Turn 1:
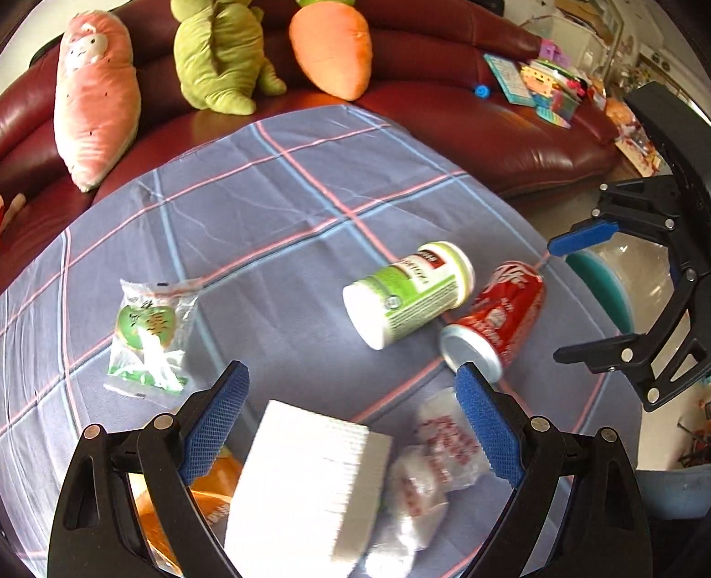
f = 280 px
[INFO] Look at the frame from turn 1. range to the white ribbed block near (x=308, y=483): 9.6 centimeters
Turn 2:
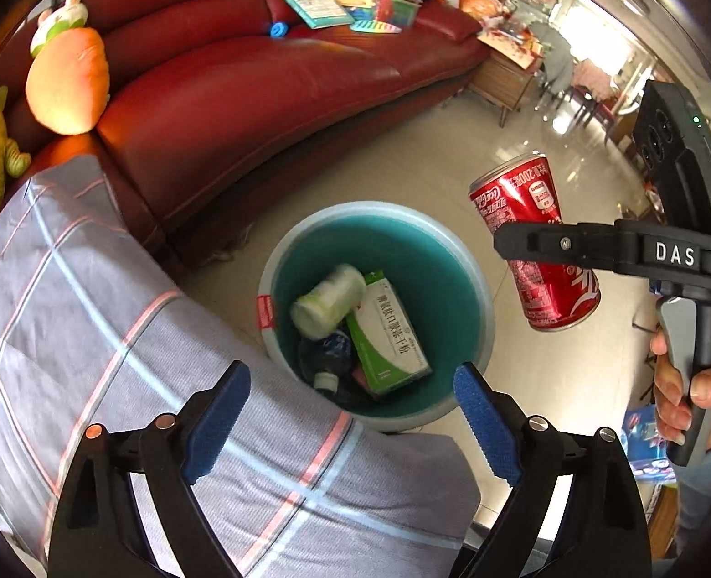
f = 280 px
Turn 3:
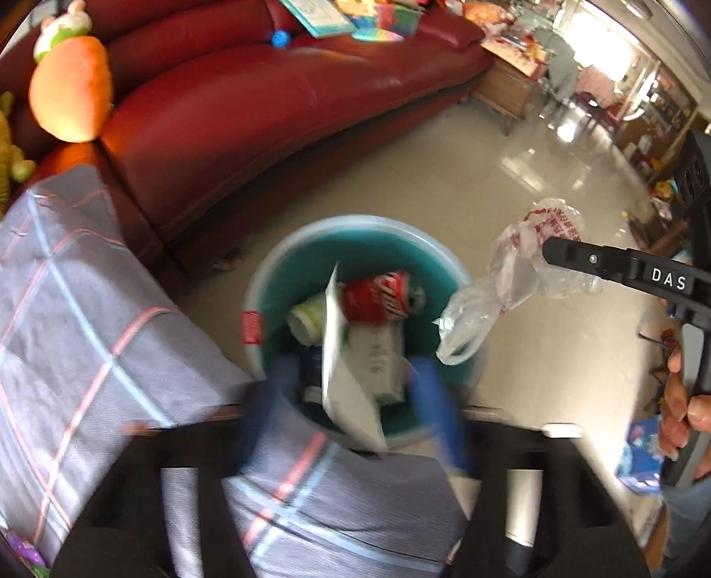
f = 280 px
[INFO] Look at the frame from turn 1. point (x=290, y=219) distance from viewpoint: 27.2 centimeters
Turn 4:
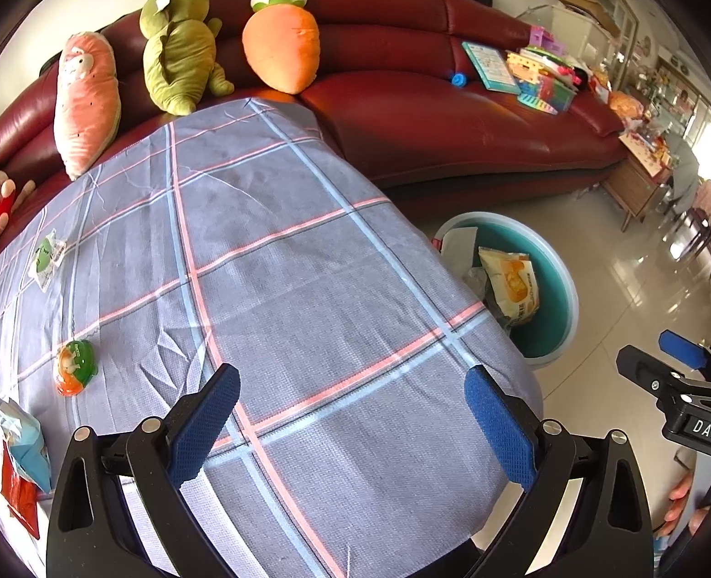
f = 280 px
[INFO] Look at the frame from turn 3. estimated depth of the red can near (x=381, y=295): 32.1 centimeters
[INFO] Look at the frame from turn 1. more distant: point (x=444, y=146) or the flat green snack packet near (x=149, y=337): point (x=444, y=146)
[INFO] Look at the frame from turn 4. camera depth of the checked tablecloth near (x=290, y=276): 23.0 centimeters
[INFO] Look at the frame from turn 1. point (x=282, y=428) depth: 11.1 centimeters
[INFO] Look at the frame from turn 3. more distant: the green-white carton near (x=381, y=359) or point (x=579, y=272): the green-white carton near (x=381, y=359)
